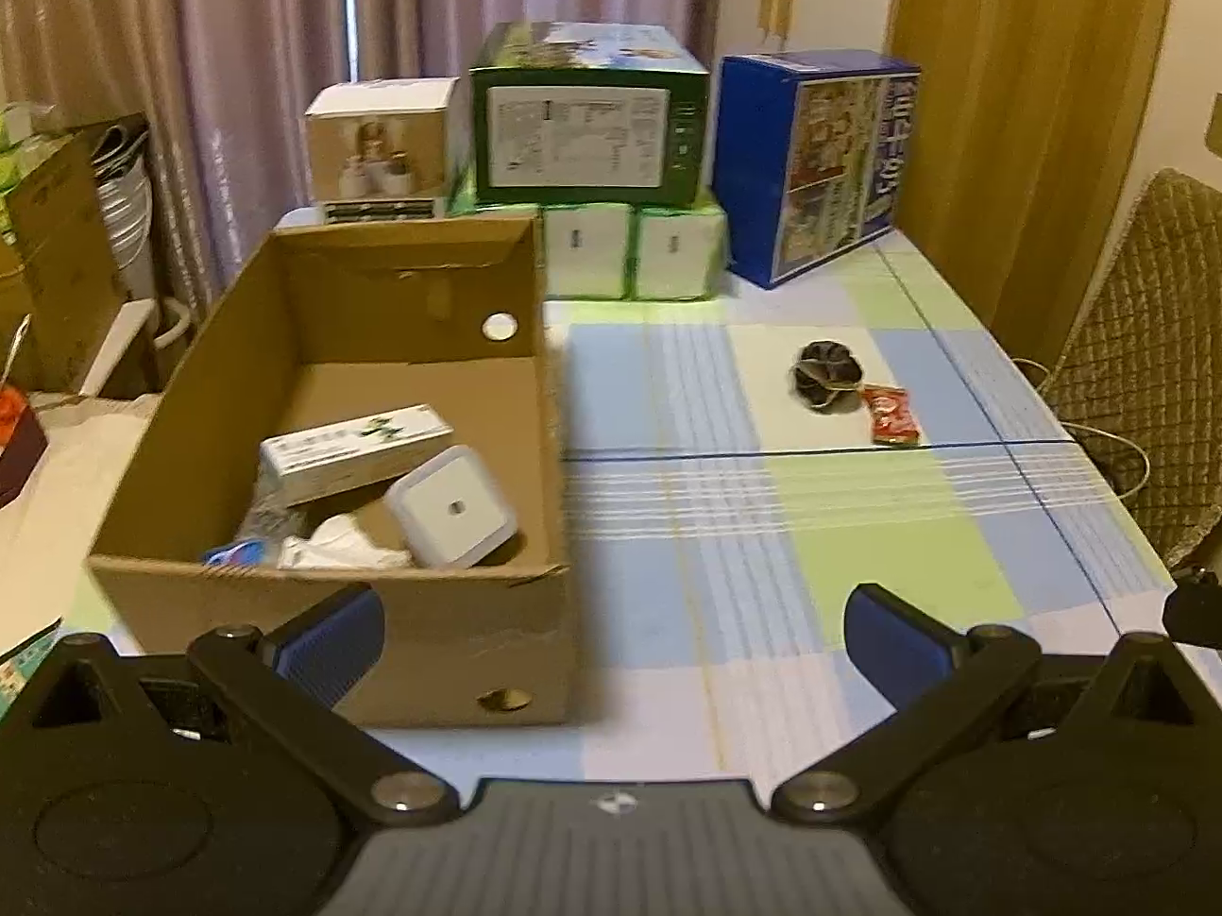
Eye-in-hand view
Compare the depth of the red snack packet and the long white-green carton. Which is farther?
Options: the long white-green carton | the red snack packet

the red snack packet

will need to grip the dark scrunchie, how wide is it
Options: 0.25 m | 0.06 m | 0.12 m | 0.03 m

0.06 m

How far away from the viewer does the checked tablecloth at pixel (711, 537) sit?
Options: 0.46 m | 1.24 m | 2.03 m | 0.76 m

0.46 m

